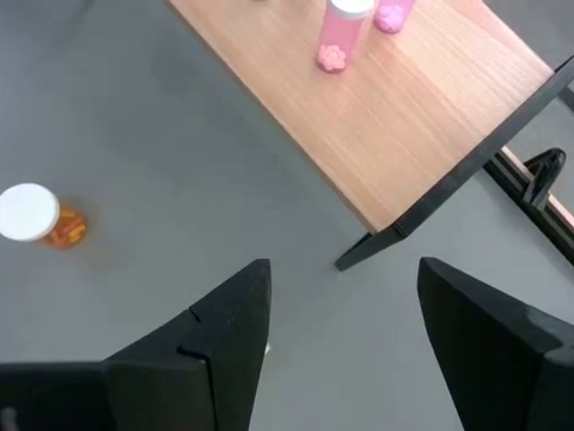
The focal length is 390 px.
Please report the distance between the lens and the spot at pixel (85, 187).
About 39.7 cm
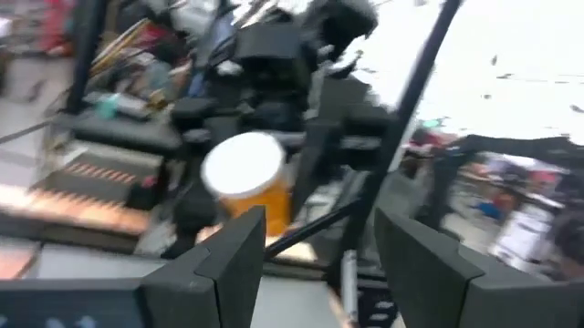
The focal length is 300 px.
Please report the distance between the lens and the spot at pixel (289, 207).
About 19.8 cm
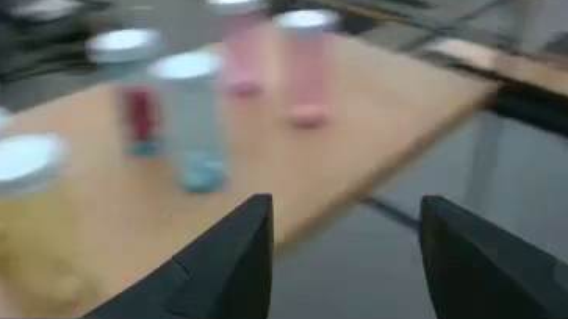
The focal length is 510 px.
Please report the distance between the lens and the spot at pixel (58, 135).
About 29.7 cm
